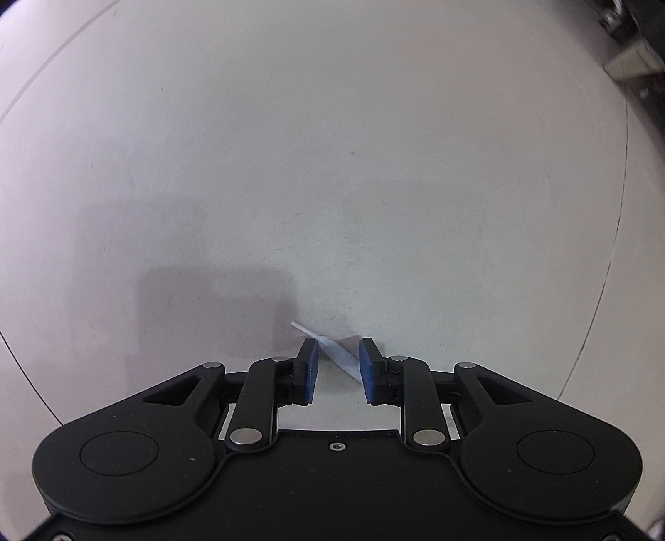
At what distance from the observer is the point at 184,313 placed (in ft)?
0.58

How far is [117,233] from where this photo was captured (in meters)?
0.17

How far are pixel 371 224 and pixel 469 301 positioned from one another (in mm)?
87

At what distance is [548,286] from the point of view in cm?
21.9

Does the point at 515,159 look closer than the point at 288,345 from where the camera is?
No

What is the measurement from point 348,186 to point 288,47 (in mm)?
143

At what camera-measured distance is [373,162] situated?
207mm

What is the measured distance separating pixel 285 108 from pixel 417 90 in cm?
11.2

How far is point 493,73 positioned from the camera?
0.791 ft

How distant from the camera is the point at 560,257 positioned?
0.23 metres

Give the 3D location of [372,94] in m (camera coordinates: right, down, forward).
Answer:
(0.027, -0.144, 0.214)

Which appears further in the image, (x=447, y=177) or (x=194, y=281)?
(x=447, y=177)

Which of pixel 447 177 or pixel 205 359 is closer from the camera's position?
pixel 205 359

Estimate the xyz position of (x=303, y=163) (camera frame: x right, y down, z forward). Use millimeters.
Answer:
(-23, -77, 199)

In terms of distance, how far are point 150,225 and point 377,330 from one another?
164 millimetres

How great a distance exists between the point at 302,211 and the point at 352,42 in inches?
6.74

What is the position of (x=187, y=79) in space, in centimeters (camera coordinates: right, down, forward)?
(-12.1, -16.1, 19.4)

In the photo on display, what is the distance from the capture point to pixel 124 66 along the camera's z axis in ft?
0.61

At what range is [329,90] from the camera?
0.21m

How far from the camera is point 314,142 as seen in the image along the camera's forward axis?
202 millimetres

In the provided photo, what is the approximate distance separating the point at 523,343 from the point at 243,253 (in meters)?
0.21
